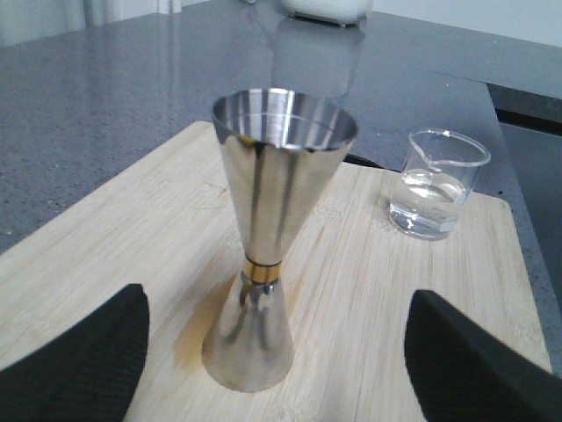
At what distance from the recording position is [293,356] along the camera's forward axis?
0.196 meters

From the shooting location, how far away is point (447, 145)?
0.943ft

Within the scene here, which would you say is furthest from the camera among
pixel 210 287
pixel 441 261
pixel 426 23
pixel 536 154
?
pixel 426 23

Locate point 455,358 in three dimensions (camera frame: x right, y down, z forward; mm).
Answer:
(36, 34, 89)

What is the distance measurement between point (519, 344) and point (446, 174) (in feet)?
0.329

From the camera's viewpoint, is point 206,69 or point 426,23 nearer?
point 206,69

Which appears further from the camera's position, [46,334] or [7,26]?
[7,26]

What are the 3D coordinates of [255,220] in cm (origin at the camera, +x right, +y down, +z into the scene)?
(-0.8, 0.9, 14.1)

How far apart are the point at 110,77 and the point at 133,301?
474mm

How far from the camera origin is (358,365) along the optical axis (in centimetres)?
19.9

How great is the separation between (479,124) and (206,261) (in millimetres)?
448

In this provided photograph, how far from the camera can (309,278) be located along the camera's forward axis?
0.795 ft

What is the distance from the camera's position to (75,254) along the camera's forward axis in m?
0.233

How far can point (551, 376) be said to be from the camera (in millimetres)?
75

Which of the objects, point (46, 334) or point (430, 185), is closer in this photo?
point (46, 334)

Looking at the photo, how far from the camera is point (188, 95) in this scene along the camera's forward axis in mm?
503

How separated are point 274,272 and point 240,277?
0.050 ft

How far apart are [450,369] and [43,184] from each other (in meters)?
0.307

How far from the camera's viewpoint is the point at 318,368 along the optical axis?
0.194 m

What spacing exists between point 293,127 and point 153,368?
11.6 centimetres

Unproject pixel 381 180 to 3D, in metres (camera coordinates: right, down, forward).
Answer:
(0.081, -0.010, 0.352)

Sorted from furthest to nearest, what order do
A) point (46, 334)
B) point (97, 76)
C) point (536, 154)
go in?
point (536, 154), point (97, 76), point (46, 334)

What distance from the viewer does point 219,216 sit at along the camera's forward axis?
0.918 ft
